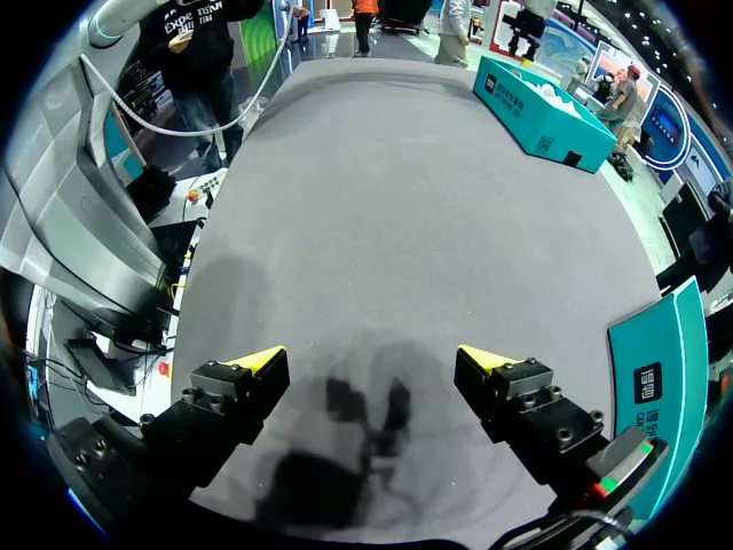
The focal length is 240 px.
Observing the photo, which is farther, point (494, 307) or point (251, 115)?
point (251, 115)

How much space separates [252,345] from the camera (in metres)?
0.226

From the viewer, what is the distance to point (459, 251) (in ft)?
0.952

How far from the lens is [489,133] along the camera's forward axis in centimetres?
44.7

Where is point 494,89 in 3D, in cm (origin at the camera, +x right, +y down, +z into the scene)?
(33.6, -47.4, 47.5)

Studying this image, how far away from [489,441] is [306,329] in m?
0.233

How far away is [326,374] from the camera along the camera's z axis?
21.8 centimetres

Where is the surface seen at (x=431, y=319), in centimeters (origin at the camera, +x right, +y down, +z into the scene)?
(6.4, 5.9, 24.8)

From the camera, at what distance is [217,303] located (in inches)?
9.71

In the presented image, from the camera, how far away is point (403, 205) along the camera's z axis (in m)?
0.323

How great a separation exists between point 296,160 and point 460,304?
1.092 ft

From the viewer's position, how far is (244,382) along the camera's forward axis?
0.227 ft

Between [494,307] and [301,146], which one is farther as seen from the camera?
[301,146]

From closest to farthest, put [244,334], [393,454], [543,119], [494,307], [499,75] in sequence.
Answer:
[393,454] < [244,334] < [494,307] < [543,119] < [499,75]

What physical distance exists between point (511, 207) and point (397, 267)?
22.1 cm

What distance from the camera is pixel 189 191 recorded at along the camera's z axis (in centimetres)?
59.2

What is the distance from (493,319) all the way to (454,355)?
0.215 feet

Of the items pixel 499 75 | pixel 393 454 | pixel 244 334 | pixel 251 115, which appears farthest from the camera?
pixel 251 115

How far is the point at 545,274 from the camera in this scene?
27.8cm

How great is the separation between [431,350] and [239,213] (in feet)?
1.017

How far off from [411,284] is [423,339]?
0.063 m

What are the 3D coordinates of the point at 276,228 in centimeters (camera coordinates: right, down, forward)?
(-12.4, -4.5, 29.9)

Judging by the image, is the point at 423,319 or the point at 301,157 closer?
the point at 423,319
